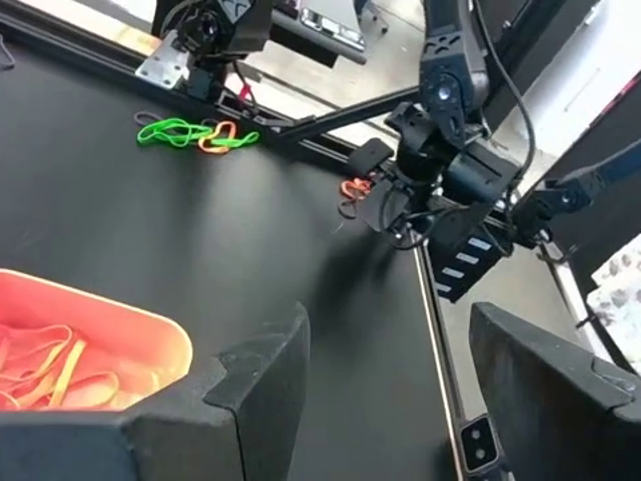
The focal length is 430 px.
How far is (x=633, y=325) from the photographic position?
196.0cm

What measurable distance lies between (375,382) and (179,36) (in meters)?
0.508

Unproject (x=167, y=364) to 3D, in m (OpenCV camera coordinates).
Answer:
(-0.114, 0.093, 0.333)

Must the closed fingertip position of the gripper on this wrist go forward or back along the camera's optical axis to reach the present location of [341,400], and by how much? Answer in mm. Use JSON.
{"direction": "forward", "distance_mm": 297}

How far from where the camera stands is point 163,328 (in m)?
0.319

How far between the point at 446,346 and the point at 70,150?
477 millimetres

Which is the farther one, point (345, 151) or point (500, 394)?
point (345, 151)

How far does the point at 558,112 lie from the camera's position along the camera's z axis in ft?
11.692

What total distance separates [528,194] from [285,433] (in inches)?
31.05

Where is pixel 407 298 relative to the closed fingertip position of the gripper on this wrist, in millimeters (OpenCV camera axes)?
(94, 54, 436)

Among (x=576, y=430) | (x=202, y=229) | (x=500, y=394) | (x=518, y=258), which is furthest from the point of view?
(x=518, y=258)

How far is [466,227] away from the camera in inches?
19.97

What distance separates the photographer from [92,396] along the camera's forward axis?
31.2 cm

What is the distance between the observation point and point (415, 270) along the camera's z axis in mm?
591

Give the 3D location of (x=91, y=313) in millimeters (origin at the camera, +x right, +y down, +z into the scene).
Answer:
(-164, 52, 322)

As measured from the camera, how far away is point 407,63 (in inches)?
159.66

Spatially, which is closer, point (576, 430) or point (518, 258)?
point (576, 430)

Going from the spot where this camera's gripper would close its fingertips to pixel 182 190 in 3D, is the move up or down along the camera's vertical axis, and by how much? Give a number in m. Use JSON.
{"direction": "up", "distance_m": 0.078}

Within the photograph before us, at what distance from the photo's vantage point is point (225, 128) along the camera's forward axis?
618 mm

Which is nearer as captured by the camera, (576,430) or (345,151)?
(576,430)

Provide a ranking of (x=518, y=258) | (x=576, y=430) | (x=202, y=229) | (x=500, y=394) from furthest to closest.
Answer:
(x=518, y=258)
(x=202, y=229)
(x=500, y=394)
(x=576, y=430)

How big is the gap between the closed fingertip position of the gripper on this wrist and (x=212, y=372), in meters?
0.052

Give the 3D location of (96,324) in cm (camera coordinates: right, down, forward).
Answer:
(-16.3, 6.1, 32.8)

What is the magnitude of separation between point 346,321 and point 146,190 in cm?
26.2

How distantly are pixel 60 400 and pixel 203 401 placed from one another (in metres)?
0.300

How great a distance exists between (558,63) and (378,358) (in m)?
3.944

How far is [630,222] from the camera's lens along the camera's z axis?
2180 mm
